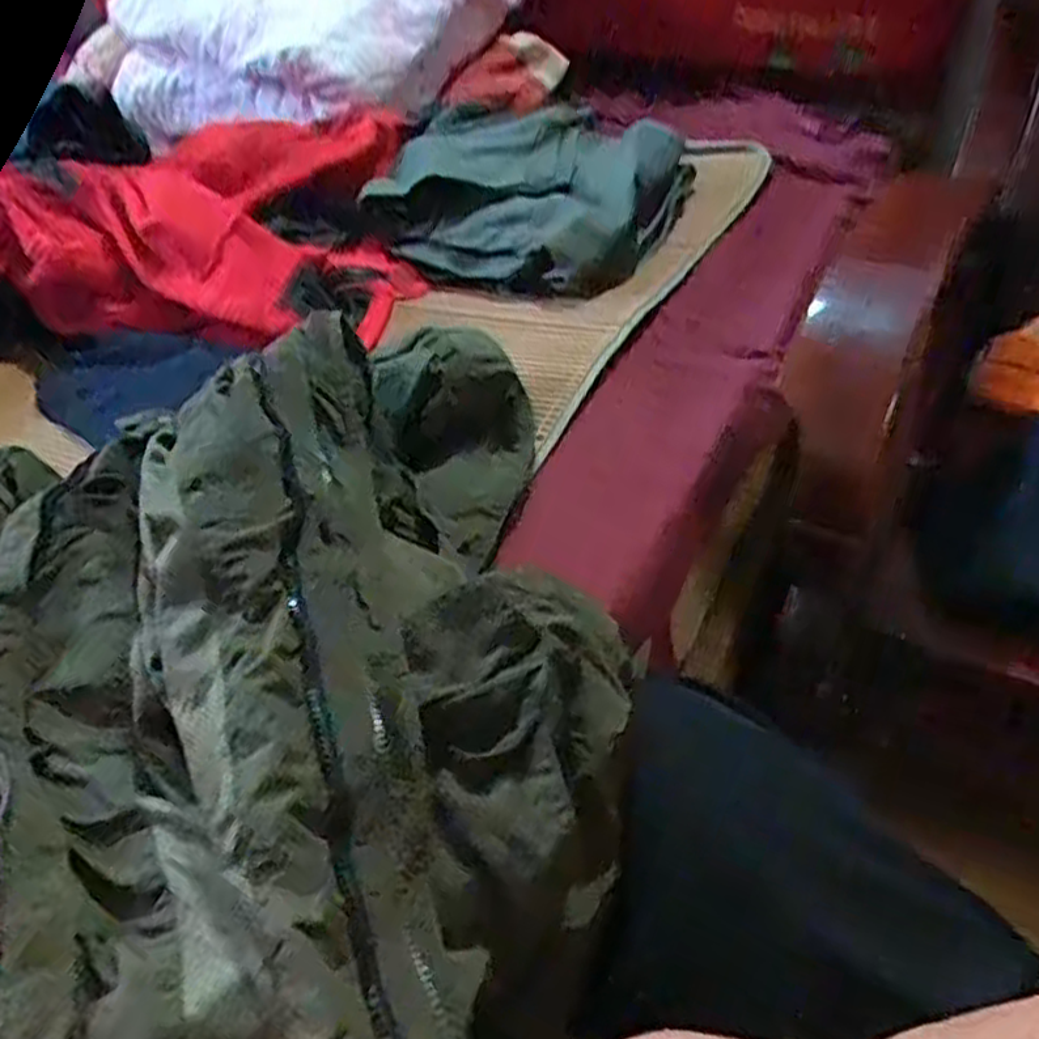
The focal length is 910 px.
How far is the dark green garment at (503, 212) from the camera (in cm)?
90.2
